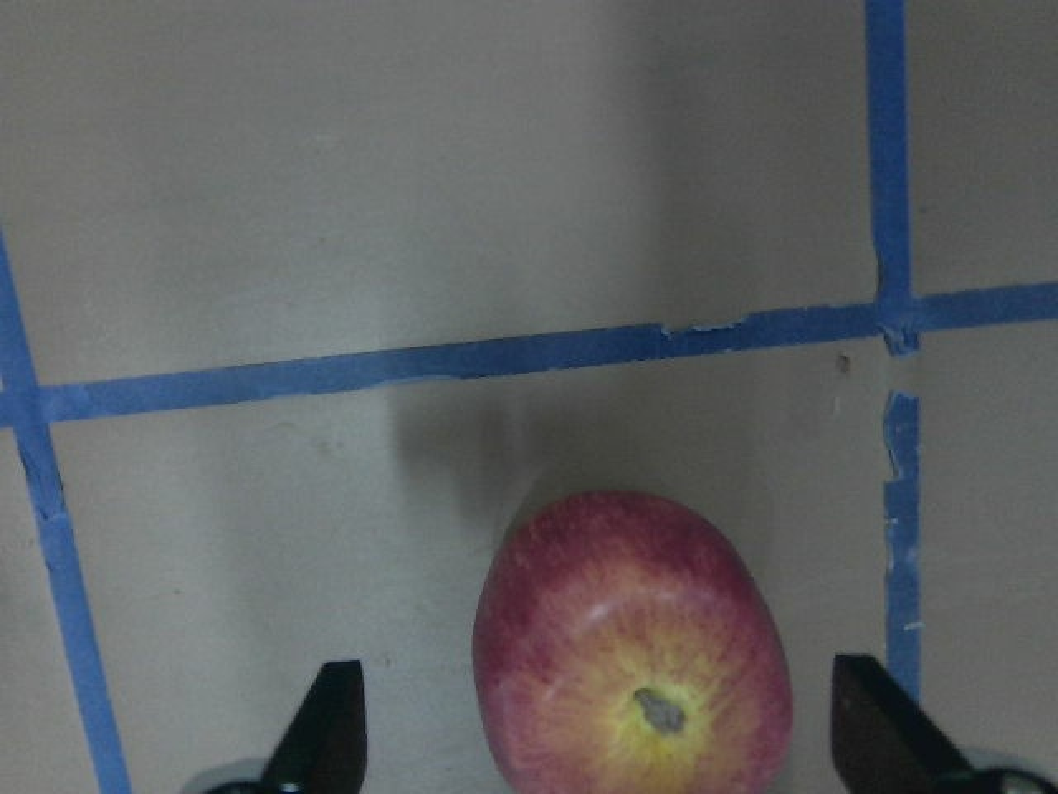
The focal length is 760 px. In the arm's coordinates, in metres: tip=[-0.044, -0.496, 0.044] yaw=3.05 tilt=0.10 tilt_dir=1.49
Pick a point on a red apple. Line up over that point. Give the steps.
Red apple: pixel (630, 665)
Going straight down, the gripper lands at: (592, 674)
Offset right in the image ≈ 0.008 m
Offset up in the image ≈ 0.005 m
Image right, in the arm's axes = (cos(yaw), sin(yaw)) = (cos(3.05), sin(3.05)) = (-0.996, 0.091)
Image up, in the arm's axes = (-sin(yaw), cos(yaw)) = (-0.091, -0.996)
Move = offset right × image right + offset up × image up = 0.008 × (-0.996, 0.091) + 0.005 × (-0.091, -0.996) = (-0.008, -0.004) m
Goal = tip + move = (-0.044, -0.496) + (-0.008, -0.004) = (-0.052, -0.500) m
Distance to move = √((-0.008)² + (-0.004)²) = 0.009 m
Already lined up (within 0.02 m)? 0.009 < 0.02, so yes
